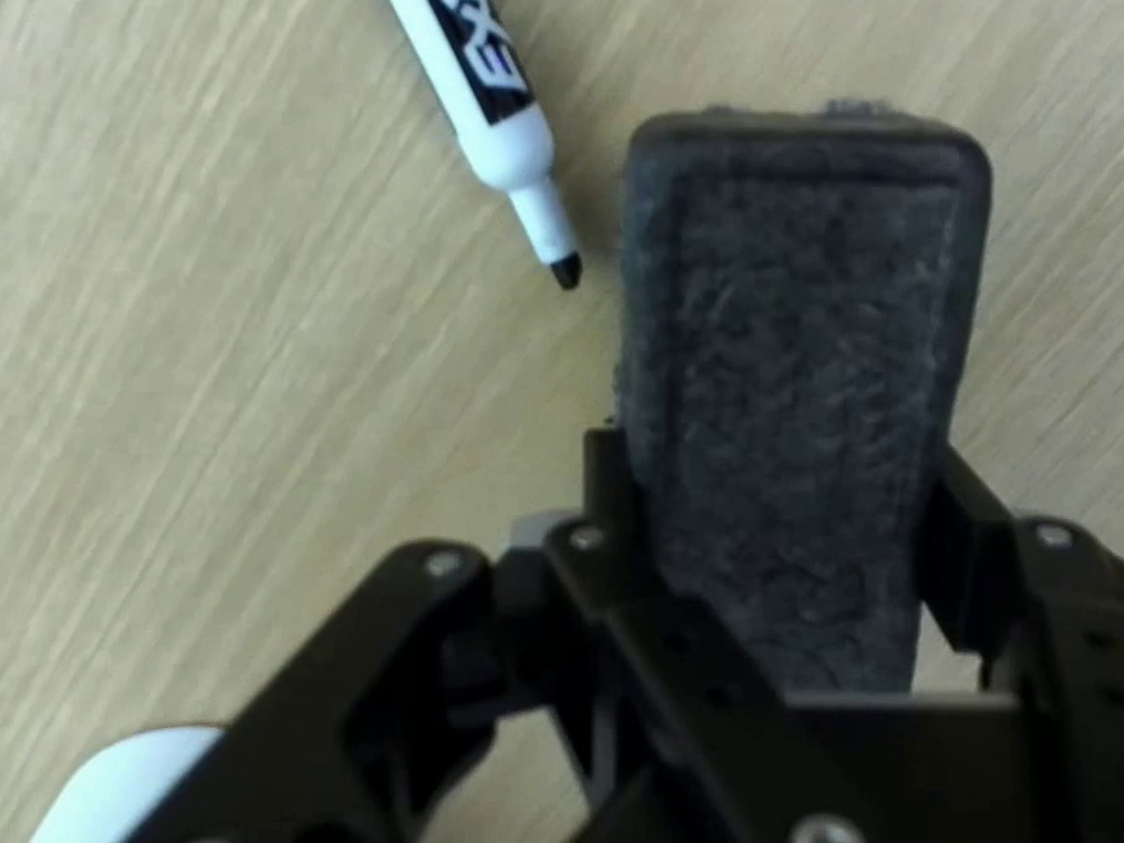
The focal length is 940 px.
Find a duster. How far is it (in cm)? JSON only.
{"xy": [802, 370], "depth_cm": 13.8}
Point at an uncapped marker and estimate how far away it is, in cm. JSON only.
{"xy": [464, 50], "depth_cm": 16.5}
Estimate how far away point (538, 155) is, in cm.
17.7
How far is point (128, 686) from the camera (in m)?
0.244
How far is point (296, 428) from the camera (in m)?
0.213
